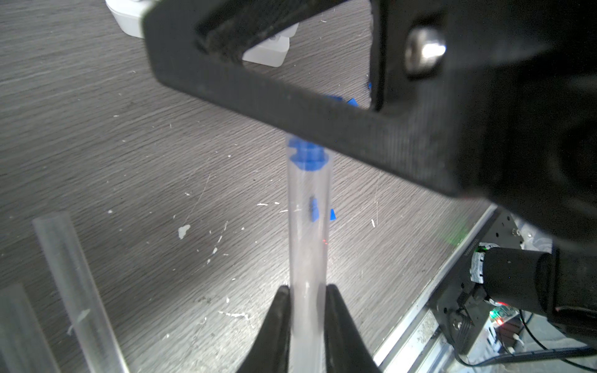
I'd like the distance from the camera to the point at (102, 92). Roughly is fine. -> The depth is 16 centimeters.
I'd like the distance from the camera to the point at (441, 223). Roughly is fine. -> The depth is 28 centimeters.
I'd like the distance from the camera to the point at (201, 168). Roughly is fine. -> The depth is 18 centimeters.
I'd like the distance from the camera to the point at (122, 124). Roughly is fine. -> The depth is 16 centimeters.
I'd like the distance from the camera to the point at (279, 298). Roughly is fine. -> The depth is 8 centimeters.
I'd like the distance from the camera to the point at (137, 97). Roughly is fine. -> The depth is 17 centimeters.
